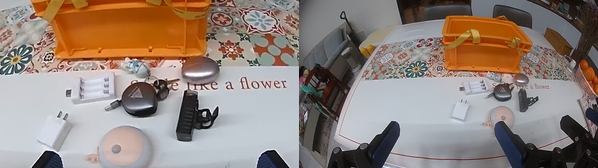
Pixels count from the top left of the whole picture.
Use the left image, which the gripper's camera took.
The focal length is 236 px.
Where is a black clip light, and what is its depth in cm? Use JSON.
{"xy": [189, 115], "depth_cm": 31.9}
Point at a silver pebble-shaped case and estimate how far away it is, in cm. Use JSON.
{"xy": [200, 70], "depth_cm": 37.1}
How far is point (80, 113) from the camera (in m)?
0.362
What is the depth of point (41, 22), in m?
0.536
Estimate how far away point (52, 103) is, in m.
0.377
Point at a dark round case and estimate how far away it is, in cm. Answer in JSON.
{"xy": [140, 100], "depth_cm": 33.8}
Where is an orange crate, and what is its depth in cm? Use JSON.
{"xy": [130, 14], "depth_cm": 36.1}
